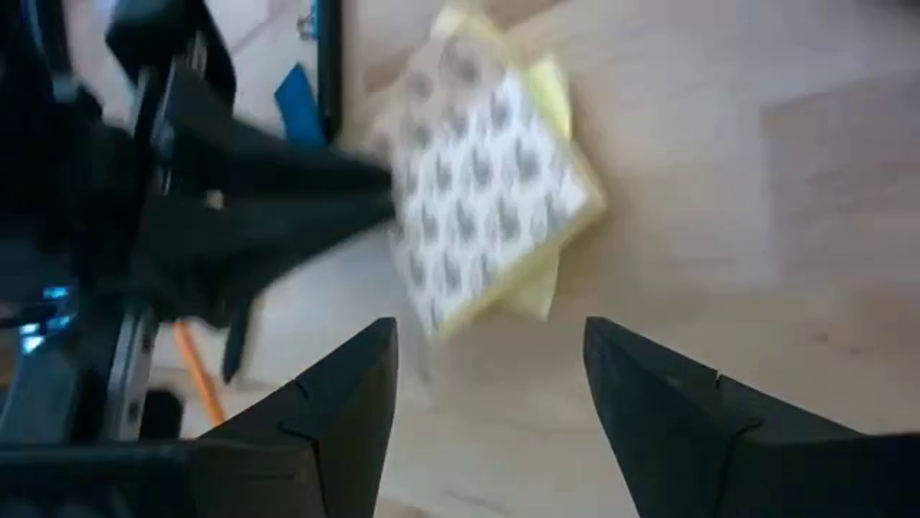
Q1. How much do I need to move up or down, in my own frame, to center the gripper on the dark pen at pixel (324, 74)? I need it in centimetres. Use signs: + is down.
A1. -6

Q2. gripper pushed 20 centimetres where it points... still short of the dark pen at pixel (324, 74)? (Y/N)
A2. N

Q3. Which way, and how far, should the hand shift sideways to be centered on the dark pen at pixel (324, 74)? I need it in centimetres. Use signs: + is right.
A3. -7

